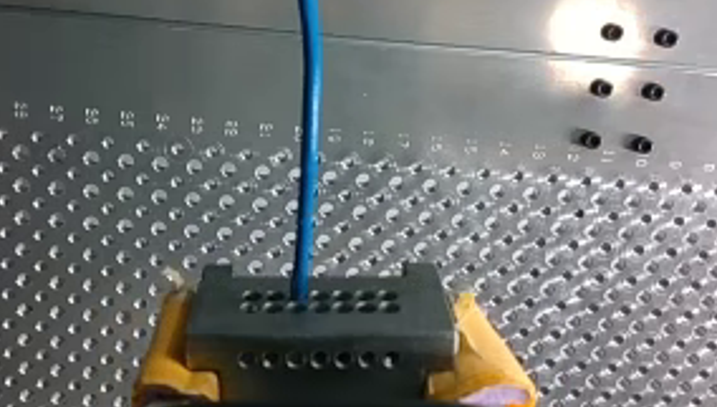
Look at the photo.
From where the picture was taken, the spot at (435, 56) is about 0.43 meters away.
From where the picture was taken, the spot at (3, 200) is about 0.44 meters away.
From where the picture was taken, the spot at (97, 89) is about 0.42 meters away.
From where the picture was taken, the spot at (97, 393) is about 0.48 meters away.
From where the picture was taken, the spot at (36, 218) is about 0.44 meters away.
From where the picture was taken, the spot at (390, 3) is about 0.42 meters away.
